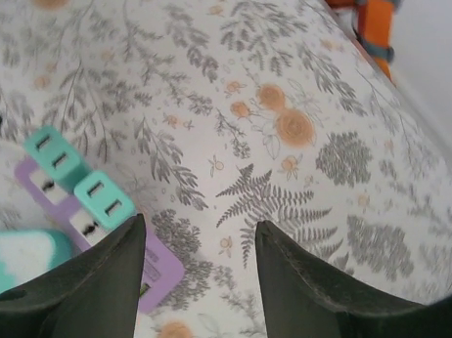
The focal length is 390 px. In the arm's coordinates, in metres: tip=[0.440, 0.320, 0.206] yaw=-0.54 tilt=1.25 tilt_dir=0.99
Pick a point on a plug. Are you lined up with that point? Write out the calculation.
Plug: pixel (60, 160)
Going straight down, the gripper lands at: (176, 279)
Error right in the image ≈ -0.087 m
Error up in the image ≈ 0.073 m
Image right, in the arm's axes = (cos(yaw), sin(yaw)) = (cos(-0.54), sin(-0.54)) = (0.858, -0.514)
Image up, in the arm's axes = (-sin(yaw), cos(yaw)) = (0.514, 0.858)
Move = error right * image right + error up * image up = -0.087 * (0.858, -0.514) + 0.073 * (0.514, 0.858) = (-0.037, 0.107) m
New position = tip + move = (0.440, 0.320) + (-0.037, 0.107) = (0.403, 0.427) m
Length of the move = sqrt((-0.037)^2 + 0.107^2) = 0.113 m
Lined up (within 0.02 m)? 0.113 >= 0.02, so no
